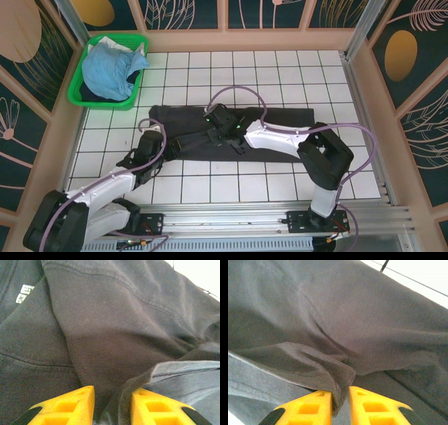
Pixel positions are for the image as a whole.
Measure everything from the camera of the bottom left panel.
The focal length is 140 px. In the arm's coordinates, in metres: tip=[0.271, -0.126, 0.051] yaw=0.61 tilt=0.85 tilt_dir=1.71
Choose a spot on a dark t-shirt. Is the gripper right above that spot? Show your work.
Dark t-shirt: pixel (113, 321)
Spot straight below the gripper: (111, 392)
Error right in the picture ≈ 0.015 m
Error up in the picture ≈ 0.065 m
Picture right, in the arm's axes = (cos(yaw), sin(yaw)) = (cos(0.61), sin(0.61)) = (0.820, 0.573)
Picture up, in the arm's axes = (-sin(yaw), cos(yaw)) = (-0.573, 0.820)
Move = error right * picture right + error up * picture up = 0.015 * (0.820, 0.573) + 0.065 * (-0.573, 0.820) = (-0.025, 0.062) m
Target = tip + move = (0.271, -0.126) + (-0.025, 0.062) = (0.246, -0.064) m
Length of the move = sqrt((-0.025)^2 + 0.062^2) = 0.067 m
Lined up (within 0.02 m)? 0.067 >= 0.02, so no
